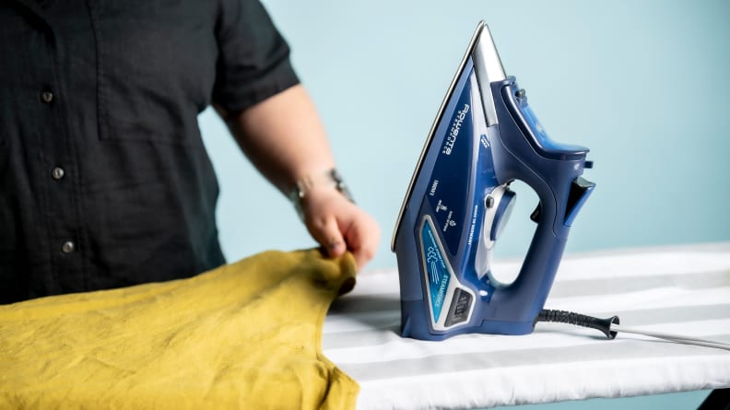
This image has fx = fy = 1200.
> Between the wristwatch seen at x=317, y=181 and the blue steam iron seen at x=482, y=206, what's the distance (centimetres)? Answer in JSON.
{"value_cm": 33.1}
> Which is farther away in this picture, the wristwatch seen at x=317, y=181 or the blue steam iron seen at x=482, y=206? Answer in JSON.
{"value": "wristwatch"}
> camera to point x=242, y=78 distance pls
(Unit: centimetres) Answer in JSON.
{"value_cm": 147.1}
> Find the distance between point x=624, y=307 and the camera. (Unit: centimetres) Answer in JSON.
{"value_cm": 123.0}
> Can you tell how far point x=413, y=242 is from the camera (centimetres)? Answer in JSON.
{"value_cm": 114.9}
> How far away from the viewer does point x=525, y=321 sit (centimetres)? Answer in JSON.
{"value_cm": 115.5}
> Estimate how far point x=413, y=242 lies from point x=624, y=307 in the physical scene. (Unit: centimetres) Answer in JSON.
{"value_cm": 24.5}
